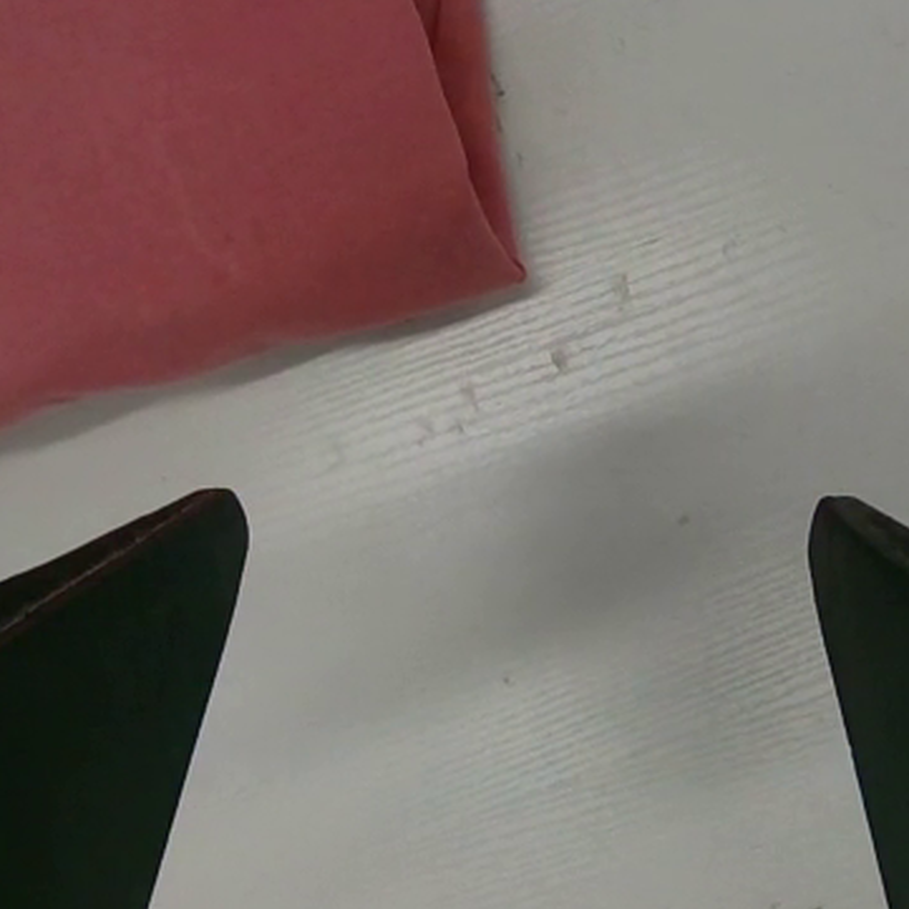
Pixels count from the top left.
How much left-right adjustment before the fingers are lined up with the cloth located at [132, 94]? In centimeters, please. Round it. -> Left by 11 cm
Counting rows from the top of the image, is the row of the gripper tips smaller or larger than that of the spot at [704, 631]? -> Smaller
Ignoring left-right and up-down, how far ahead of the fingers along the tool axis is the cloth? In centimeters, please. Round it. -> Roughly 14 cm
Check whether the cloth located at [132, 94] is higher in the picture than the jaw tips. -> Yes
